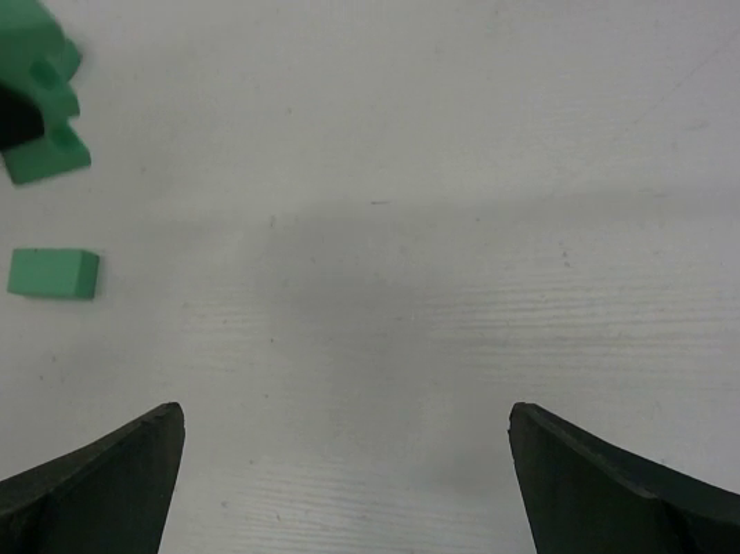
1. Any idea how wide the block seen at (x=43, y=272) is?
Probably around 0.030m.
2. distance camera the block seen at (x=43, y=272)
0.336m from the camera.
